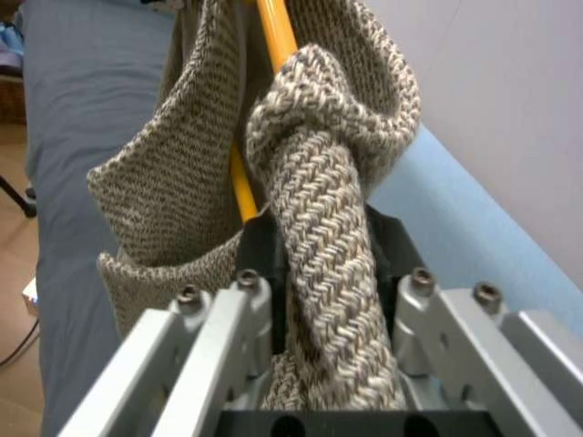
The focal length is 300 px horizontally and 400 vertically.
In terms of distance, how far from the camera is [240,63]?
141mm

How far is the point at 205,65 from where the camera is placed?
0.134 metres

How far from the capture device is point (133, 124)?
800 millimetres

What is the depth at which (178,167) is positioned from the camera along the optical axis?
0.490ft

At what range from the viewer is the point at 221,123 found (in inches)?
5.75

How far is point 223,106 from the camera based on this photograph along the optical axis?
0.471ft

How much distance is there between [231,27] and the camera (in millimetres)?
133

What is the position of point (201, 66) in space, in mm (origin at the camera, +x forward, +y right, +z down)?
(133, -39, -52)

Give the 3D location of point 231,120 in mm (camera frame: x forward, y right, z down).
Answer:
(148, -28, -37)

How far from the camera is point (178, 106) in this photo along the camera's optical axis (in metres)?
0.138
